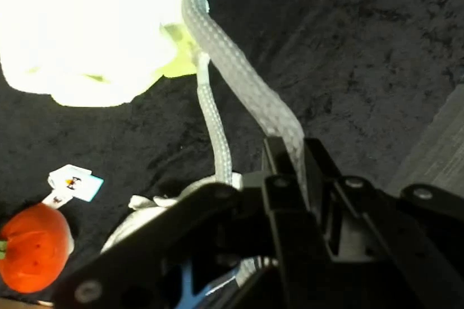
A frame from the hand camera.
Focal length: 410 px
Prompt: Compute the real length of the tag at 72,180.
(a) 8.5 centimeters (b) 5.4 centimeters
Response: (b) 5.4 centimeters

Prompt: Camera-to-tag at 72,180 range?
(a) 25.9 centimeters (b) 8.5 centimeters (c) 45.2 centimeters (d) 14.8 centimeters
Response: (c) 45.2 centimeters

